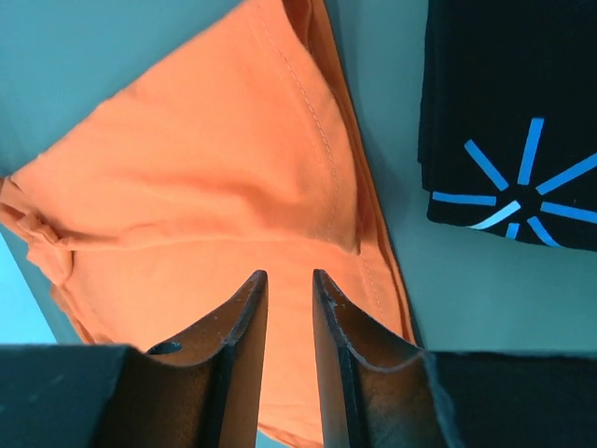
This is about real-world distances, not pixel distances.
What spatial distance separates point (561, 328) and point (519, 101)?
0.295ft

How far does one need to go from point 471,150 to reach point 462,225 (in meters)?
0.028

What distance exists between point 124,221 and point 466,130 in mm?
305

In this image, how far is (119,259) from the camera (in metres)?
0.370

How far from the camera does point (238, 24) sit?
0.528 ft

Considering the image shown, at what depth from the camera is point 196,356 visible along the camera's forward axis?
2.64 inches

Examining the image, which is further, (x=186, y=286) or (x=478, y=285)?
(x=186, y=286)

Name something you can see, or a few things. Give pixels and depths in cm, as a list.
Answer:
- black shirt (504, 112): 11.3 cm

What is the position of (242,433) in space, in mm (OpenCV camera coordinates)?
(-12, 46, 82)

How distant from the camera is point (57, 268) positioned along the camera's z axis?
0.501 meters

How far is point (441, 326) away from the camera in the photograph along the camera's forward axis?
0.173 meters

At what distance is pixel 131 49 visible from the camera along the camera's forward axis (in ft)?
0.765

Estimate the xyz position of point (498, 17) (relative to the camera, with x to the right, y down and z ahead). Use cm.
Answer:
(5.8, -6.1, 10.5)

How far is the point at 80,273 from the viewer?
474 millimetres

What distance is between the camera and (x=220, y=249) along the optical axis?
0.257 metres

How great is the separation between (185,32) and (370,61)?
11.4 cm

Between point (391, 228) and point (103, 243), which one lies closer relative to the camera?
point (391, 228)

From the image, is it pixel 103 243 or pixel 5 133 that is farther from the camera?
pixel 5 133
